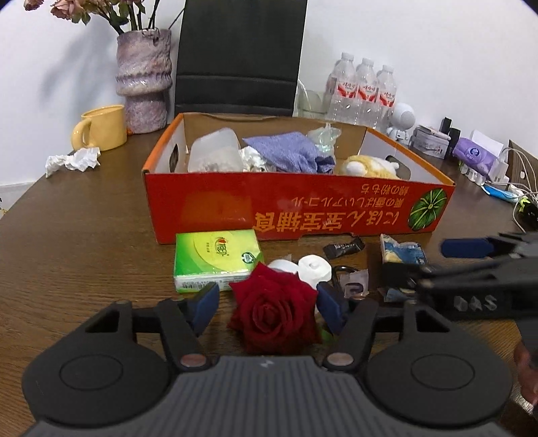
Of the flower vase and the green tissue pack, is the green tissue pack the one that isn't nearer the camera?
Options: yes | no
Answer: no
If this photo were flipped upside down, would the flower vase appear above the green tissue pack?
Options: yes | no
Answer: no
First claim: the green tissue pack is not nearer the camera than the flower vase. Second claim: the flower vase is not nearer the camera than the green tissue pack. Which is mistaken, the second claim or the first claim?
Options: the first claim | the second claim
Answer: the first claim
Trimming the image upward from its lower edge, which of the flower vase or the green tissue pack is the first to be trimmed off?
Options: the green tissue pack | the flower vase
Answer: the green tissue pack
